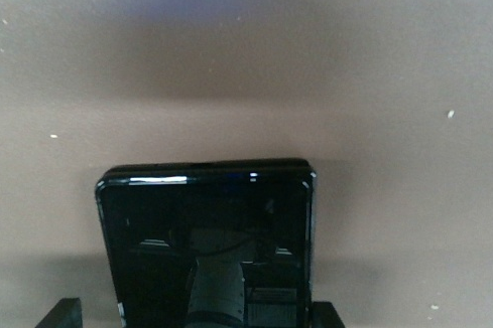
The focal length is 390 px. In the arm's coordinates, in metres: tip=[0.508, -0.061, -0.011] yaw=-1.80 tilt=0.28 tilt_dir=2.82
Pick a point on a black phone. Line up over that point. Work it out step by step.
Black phone: at (204, 259)
Going straight down, the gripper lands at: (200, 310)
Offset right in the picture ≈ 0.004 m
Offset up in the picture ≈ 0.039 m
Picture right, in the arm's axes = (cos(yaw), sin(yaw)) = (cos(-1.80), sin(-1.80)) = (-0.227, -0.974)
Picture up, in the arm's axes = (-sin(yaw), cos(yaw)) = (0.974, -0.227)
Move = offset right × picture right + offset up × picture up = 0.004 × (-0.227, -0.974) + 0.039 × (0.974, -0.227) = (0.037, -0.013) m
New position = tip + move = (0.508, -0.061) + (0.037, -0.013) = (0.545, -0.074) m
Distance to move = √(0.037² + (-0.013)²) = 0.039 m
Lined up before the move (within 0.02 m)? 0.039 ≥ 0.02, so no
